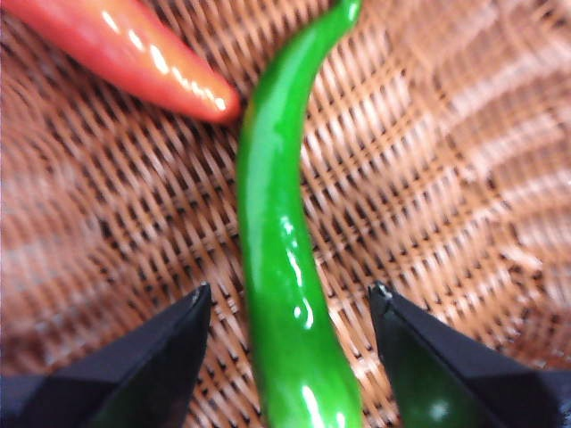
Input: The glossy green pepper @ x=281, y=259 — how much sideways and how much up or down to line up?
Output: left: 0.3cm, up: 1.4cm
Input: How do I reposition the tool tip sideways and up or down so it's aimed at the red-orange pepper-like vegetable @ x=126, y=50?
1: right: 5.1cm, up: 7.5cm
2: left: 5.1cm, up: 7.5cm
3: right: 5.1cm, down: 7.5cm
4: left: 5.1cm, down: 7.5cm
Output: 2
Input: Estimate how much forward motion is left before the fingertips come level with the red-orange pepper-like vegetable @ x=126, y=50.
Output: 2.1cm
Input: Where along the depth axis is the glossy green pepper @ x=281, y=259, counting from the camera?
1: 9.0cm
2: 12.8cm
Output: 2
